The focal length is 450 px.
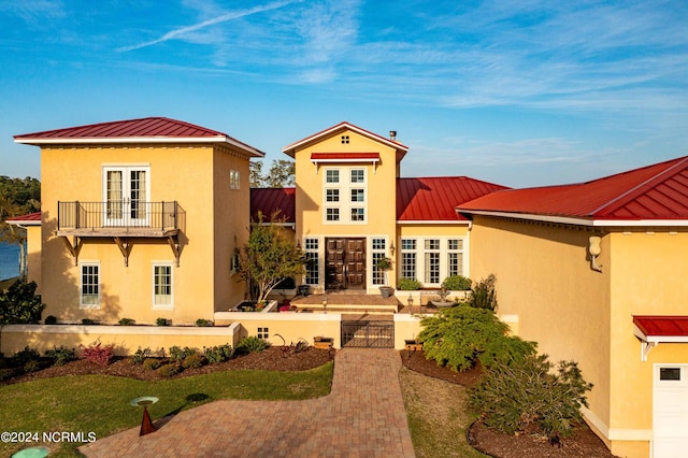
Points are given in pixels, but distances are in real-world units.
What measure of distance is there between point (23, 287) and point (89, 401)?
19.6ft

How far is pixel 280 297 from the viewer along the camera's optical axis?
2020 centimetres

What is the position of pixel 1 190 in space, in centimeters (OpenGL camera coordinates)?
(-2559, 285, -3353)

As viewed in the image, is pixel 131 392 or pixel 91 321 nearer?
pixel 131 392

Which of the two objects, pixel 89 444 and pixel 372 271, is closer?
pixel 89 444

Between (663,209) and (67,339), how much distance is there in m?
16.6

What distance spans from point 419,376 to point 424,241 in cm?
944

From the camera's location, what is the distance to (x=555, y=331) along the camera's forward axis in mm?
11383

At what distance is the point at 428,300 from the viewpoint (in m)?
19.8

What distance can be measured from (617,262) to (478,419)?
4.68m

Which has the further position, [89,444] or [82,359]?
[82,359]

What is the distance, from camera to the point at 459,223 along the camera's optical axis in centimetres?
2102

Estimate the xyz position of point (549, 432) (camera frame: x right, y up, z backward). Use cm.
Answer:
(419, -414, -912)

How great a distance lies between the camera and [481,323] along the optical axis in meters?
13.1

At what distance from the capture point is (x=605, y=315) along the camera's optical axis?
8859 mm

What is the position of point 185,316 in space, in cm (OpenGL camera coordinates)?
(-558, -308, -1578)

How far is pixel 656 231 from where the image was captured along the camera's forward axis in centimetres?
869

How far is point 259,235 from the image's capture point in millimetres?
17781

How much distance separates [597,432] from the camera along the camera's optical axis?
30.6 feet

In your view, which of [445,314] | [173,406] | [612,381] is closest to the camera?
[612,381]

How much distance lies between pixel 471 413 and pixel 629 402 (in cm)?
338

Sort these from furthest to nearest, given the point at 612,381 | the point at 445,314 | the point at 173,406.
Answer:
1. the point at 445,314
2. the point at 173,406
3. the point at 612,381

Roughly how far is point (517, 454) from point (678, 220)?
534cm
